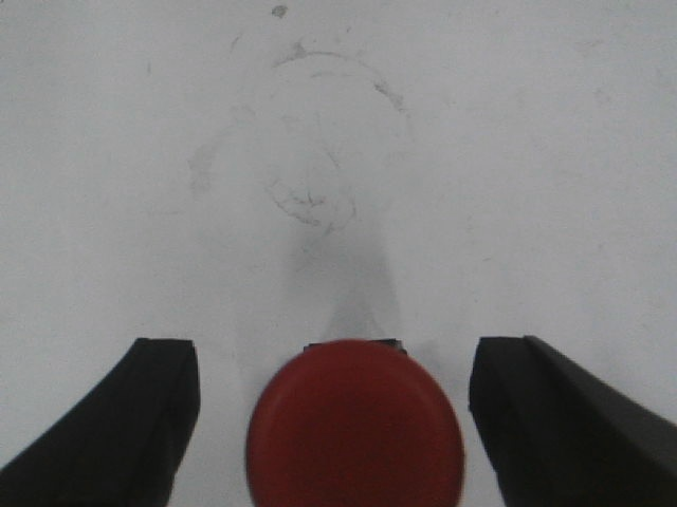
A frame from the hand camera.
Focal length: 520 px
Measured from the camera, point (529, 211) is 7 in away.
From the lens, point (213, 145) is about 7 in away.
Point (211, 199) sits 7 in from the camera.
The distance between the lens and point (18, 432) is 7 in.
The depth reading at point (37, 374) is 7 in.
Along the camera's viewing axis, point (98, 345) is 7 in out.
